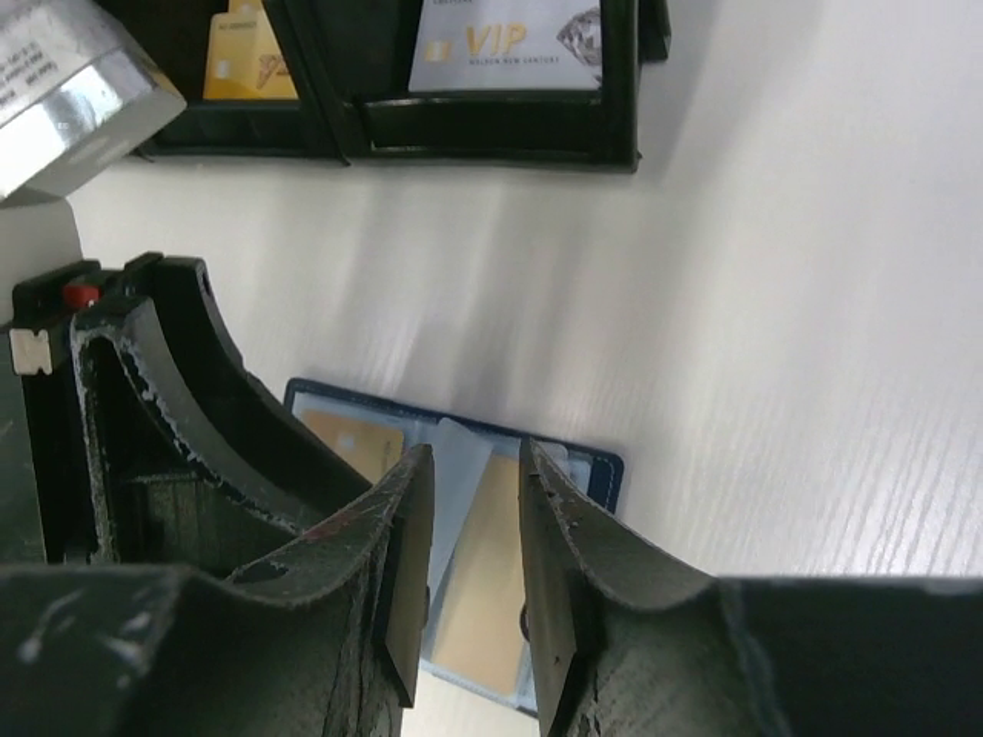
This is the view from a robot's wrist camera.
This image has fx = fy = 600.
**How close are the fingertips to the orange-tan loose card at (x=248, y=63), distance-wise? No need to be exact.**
It measures 10 inches.

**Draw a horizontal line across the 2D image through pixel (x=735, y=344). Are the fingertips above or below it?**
In the 2D image, the fingertips are below pixel (x=735, y=344).

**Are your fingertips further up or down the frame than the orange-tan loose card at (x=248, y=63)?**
In the frame, the fingertips appear further down.

